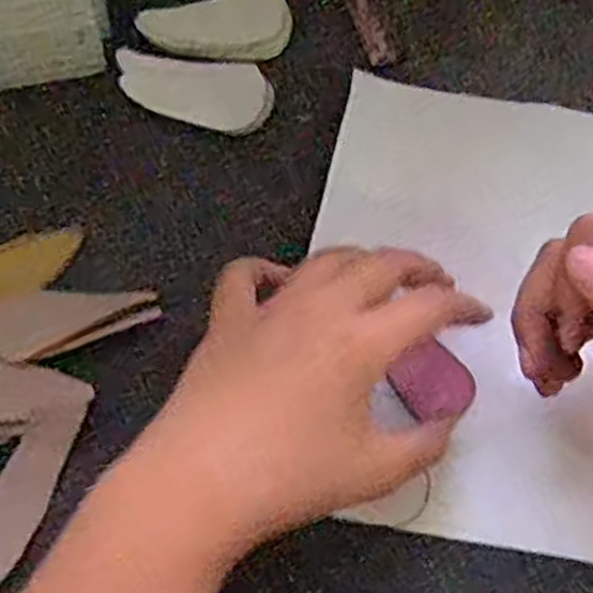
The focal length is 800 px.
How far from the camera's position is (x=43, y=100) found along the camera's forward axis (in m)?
0.39

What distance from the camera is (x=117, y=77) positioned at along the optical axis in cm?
38.6

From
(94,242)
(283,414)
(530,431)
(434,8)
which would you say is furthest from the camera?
(434,8)

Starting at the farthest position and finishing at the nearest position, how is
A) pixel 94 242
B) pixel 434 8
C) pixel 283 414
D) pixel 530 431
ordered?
pixel 434 8 → pixel 94 242 → pixel 530 431 → pixel 283 414

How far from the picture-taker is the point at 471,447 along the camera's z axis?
33.0cm

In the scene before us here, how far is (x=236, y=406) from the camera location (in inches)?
11.14

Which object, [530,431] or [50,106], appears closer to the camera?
[530,431]

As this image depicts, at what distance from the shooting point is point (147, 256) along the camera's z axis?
0.36 meters

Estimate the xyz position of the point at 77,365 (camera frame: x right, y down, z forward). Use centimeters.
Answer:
(-9.1, 2.9, 34.4)

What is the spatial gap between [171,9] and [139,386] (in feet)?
0.60

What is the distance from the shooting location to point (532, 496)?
32.3 centimetres

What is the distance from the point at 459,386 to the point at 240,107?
6.49 inches

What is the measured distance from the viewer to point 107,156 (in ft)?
1.24

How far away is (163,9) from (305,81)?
77mm

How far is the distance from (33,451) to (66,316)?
2.28 inches

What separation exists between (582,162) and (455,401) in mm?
136

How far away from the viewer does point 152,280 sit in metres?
0.36

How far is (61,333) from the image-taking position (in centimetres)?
34.9

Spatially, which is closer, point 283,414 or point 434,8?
point 283,414

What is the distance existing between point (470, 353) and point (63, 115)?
216 millimetres

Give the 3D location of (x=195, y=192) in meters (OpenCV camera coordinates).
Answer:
(-0.046, -0.048, 0.373)

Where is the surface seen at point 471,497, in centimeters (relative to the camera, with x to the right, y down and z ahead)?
(7.2, 8.3, 32.5)
